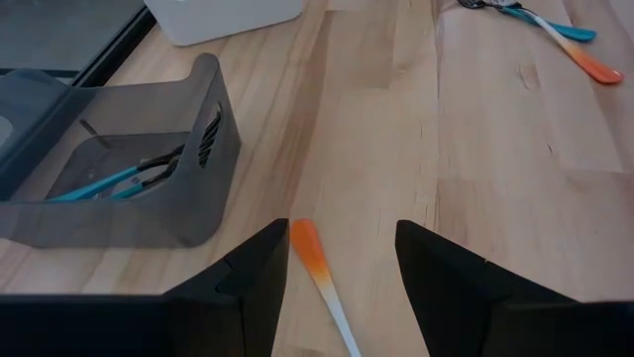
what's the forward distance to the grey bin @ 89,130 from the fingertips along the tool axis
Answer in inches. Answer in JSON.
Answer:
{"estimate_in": 8.9}
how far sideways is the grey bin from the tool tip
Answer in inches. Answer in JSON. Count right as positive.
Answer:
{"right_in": -9.7}
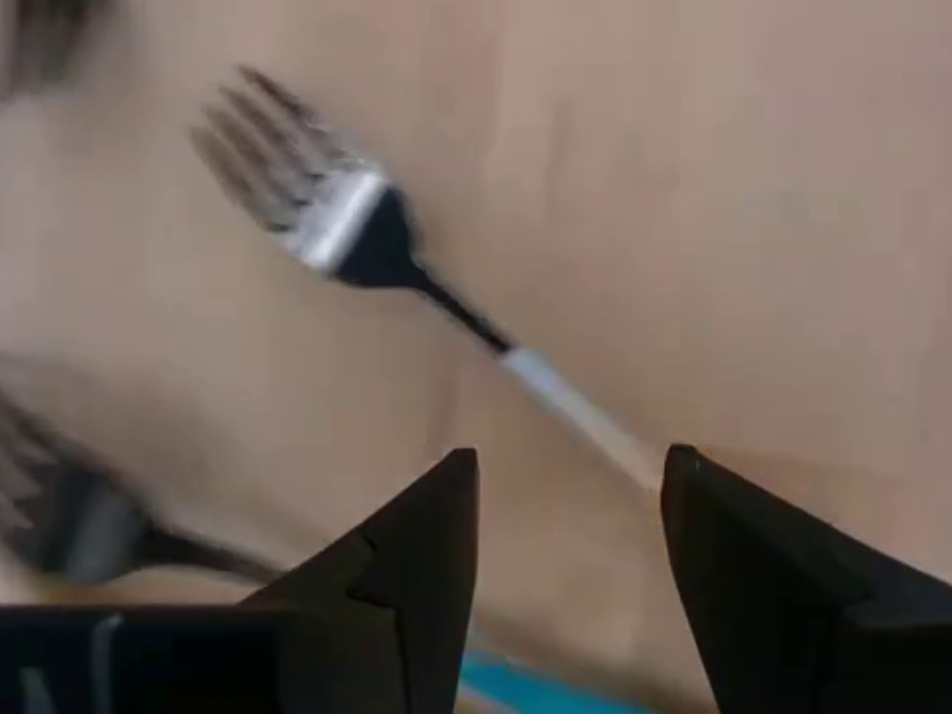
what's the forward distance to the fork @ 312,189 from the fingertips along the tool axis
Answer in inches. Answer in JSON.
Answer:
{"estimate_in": 1.4}
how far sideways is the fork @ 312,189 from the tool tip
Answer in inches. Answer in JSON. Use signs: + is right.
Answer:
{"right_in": -2.0}
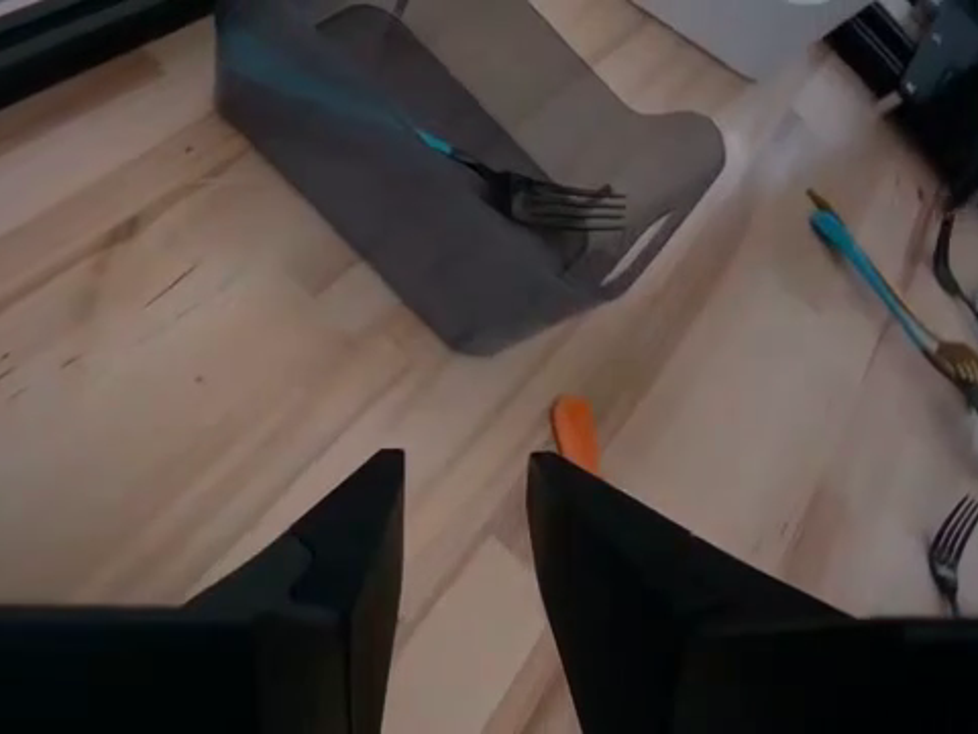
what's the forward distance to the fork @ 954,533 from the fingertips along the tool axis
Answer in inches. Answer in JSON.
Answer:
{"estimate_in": 9.2}
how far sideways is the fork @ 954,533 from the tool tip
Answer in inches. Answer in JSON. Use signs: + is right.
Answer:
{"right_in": 12.0}
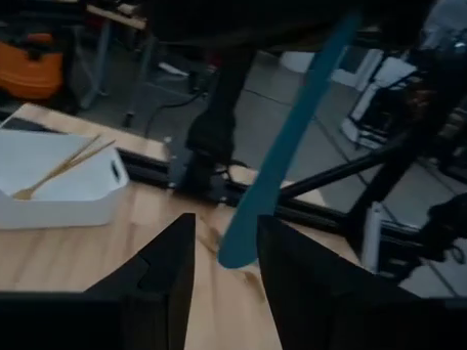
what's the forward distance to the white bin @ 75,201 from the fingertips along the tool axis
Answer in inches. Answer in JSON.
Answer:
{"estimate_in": 12.7}
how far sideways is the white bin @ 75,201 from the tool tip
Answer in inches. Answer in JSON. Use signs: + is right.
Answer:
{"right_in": -7.4}
